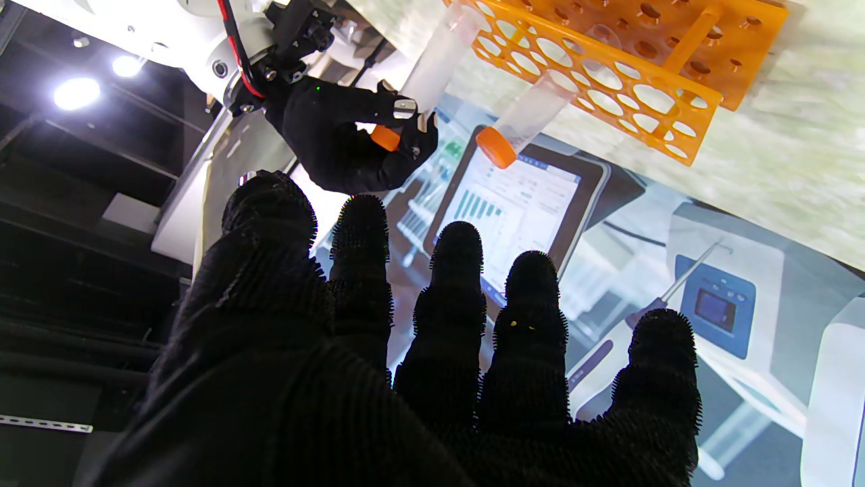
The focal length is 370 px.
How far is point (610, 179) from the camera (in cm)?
70.6
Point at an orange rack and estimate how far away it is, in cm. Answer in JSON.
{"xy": [659, 75], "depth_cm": 18.9}
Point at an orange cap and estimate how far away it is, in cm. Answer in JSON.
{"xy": [494, 144], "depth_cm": 27.5}
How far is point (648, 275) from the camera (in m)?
0.59
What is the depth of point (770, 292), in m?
0.49
